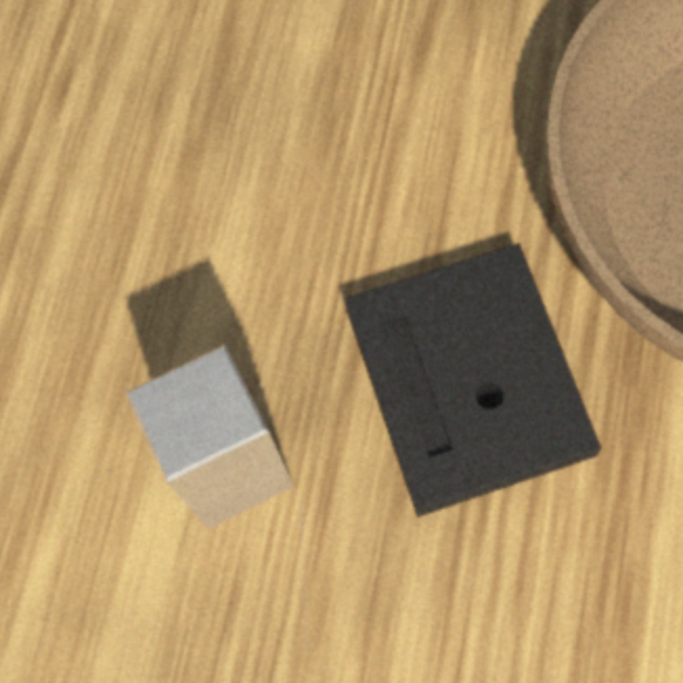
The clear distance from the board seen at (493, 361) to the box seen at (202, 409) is 3.1 cm.
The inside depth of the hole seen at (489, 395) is 1.0 cm.
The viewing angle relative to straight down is 20 deg.
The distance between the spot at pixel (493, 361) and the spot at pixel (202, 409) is 9.4 cm.
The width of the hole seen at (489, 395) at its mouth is 0.8 cm.
